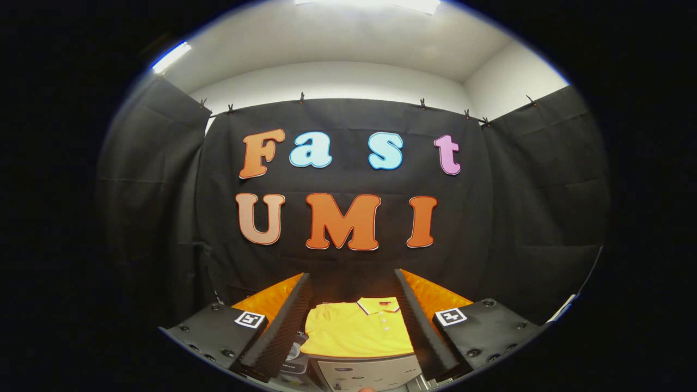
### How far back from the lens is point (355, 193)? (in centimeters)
88.1 centimeters

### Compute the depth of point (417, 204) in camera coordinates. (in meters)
0.889 meters

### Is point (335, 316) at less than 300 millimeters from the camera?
nope

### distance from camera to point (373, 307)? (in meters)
0.488 meters

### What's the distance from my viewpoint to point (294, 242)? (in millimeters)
847 millimeters

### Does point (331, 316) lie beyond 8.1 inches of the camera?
yep

